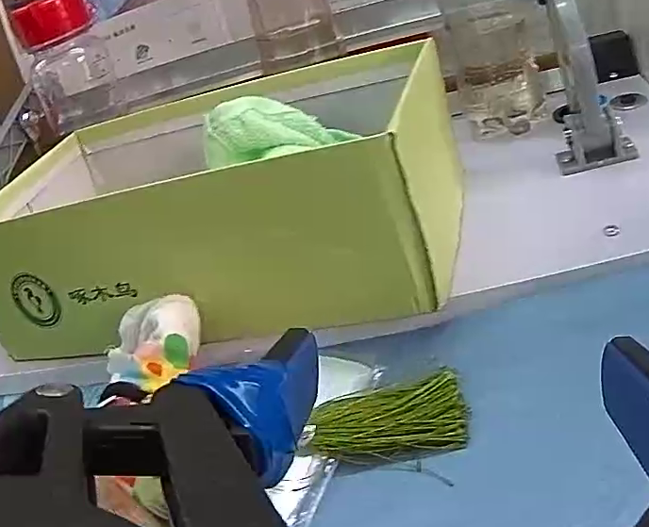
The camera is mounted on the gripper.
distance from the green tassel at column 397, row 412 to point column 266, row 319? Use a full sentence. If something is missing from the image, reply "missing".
The estimated distance from point column 266, row 319 to the green tassel at column 397, row 412 is 8.7cm.
